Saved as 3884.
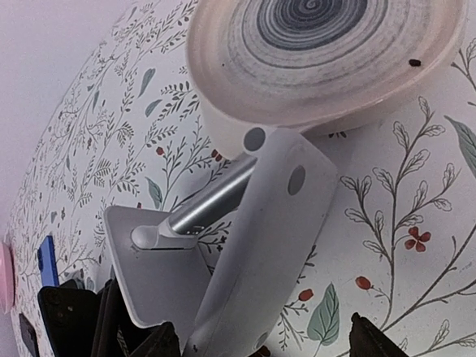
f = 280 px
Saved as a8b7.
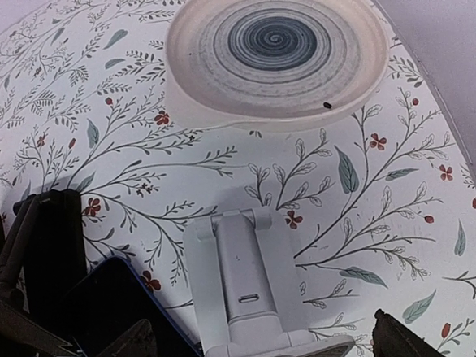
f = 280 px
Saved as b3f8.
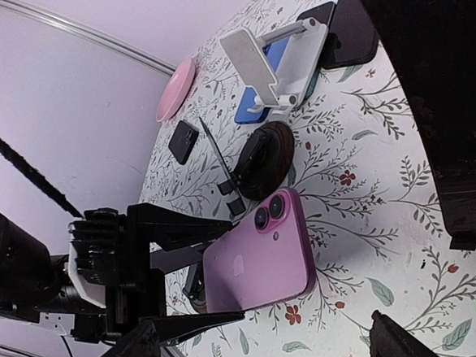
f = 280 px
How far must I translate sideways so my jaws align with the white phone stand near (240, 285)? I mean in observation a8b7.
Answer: Left 0.4 inches
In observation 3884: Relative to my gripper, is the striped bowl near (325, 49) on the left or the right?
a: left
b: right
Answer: b
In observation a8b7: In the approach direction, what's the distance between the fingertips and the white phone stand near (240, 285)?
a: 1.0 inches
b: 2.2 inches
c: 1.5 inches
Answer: a
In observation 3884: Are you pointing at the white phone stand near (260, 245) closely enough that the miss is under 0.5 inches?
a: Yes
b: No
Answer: b
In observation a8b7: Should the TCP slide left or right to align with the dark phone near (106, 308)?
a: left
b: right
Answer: a
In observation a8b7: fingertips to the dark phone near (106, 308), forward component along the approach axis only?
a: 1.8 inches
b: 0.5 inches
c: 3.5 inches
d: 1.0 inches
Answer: a
